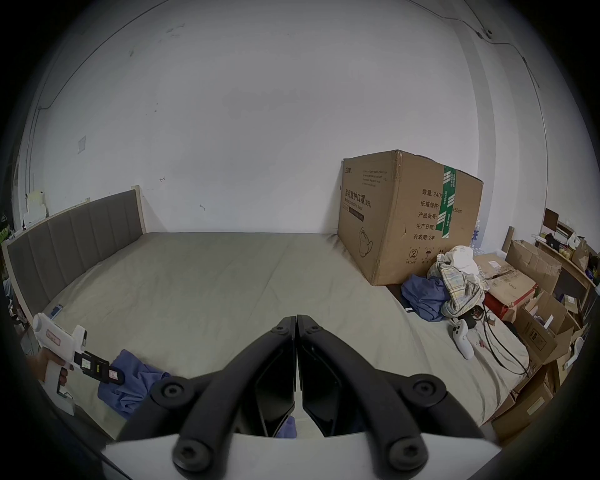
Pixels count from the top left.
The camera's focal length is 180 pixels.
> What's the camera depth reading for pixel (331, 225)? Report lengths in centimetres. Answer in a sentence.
That's 118.8 cm.
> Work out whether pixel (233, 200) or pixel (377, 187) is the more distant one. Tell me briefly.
Pixel (233, 200).
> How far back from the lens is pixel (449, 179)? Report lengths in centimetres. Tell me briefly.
48.5 cm or so.
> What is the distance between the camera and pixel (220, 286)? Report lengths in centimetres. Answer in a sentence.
It's 58.2 cm away.
